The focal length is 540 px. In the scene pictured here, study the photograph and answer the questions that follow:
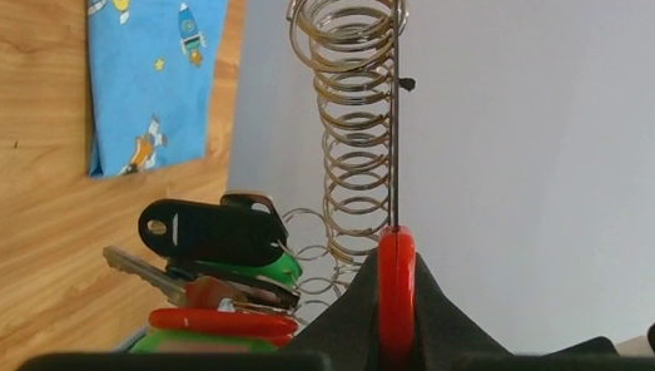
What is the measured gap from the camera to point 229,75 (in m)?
0.659

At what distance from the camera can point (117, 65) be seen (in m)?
0.416

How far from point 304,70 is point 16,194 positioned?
17.03 inches

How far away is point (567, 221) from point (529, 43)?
241 mm

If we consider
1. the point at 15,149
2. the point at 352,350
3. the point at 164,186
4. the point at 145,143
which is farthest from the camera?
the point at 164,186

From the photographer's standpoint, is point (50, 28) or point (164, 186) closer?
point (50, 28)

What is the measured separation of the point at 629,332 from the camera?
700mm

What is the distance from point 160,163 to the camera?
496 millimetres

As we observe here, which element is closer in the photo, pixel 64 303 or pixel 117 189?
pixel 64 303

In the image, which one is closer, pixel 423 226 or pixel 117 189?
pixel 117 189

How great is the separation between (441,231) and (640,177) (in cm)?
27.4

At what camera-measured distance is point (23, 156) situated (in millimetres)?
359

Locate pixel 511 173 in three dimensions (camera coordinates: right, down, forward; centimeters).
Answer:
(24.7, -1.6, 69.9)

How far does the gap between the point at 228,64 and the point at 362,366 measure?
2.020 ft

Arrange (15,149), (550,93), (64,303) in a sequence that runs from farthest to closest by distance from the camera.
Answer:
(550,93), (64,303), (15,149)

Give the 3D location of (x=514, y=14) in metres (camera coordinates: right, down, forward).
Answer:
(0.239, -0.219, 0.667)

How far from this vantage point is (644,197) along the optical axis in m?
0.668

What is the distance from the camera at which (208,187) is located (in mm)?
658

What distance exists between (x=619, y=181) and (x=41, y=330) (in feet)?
2.136

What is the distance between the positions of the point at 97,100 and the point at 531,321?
60.4 cm

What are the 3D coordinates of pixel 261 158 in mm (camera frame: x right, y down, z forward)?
(-88, -37, 759)

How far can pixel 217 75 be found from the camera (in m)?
0.625

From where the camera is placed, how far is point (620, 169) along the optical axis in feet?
2.195
